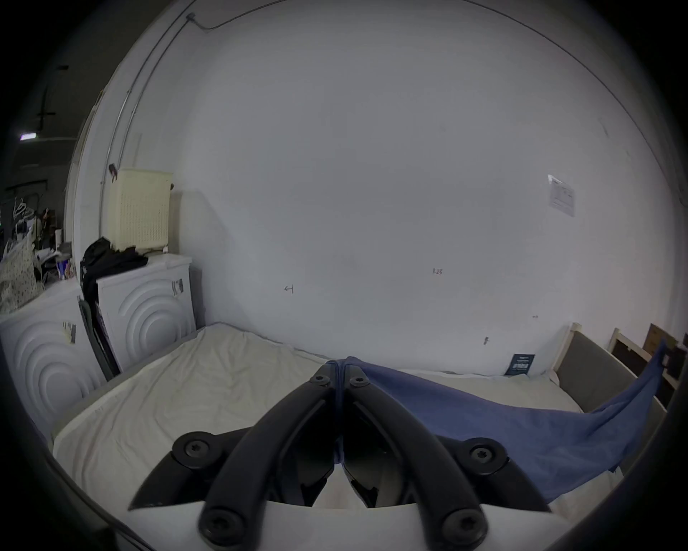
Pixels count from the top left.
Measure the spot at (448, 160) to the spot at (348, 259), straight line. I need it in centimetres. 61.0 centimetres
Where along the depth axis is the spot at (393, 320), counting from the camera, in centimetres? 87.7 centimetres
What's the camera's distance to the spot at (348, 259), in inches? 34.1 inches
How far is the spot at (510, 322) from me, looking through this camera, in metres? 0.763 metres
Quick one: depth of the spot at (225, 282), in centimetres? 103.4 centimetres
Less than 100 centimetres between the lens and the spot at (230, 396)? Yes
